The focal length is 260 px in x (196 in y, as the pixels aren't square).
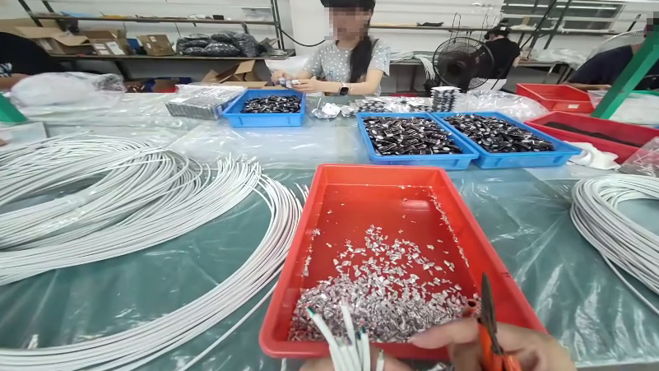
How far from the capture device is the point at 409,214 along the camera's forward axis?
444mm

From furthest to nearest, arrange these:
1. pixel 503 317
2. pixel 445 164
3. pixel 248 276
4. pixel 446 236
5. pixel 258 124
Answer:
pixel 258 124, pixel 445 164, pixel 446 236, pixel 248 276, pixel 503 317

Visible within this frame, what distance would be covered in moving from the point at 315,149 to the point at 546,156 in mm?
575

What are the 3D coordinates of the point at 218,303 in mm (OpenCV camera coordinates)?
(-123, 174, 321)

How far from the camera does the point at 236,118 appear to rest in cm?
81.6

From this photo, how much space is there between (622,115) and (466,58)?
0.888 meters

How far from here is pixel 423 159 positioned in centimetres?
54.6

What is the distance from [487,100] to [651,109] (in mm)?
536

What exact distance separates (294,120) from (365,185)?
44.3cm

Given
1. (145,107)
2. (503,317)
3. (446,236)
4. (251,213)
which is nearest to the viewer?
(503,317)

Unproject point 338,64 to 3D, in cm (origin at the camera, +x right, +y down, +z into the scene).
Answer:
(4.2, -70.5, 106.6)

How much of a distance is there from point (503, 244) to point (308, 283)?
11.70 inches

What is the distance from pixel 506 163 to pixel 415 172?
0.856 ft

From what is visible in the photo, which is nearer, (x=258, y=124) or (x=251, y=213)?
(x=251, y=213)

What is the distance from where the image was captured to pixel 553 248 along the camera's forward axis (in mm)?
366

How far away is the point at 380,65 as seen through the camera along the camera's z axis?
101.3cm

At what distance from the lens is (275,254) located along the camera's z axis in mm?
381

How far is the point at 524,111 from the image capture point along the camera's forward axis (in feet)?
2.377

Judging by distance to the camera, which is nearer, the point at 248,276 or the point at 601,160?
the point at 248,276

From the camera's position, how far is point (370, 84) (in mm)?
1019

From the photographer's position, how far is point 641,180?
44.1 cm

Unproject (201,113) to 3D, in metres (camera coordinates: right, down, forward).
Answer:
(-0.416, -0.318, 0.870)
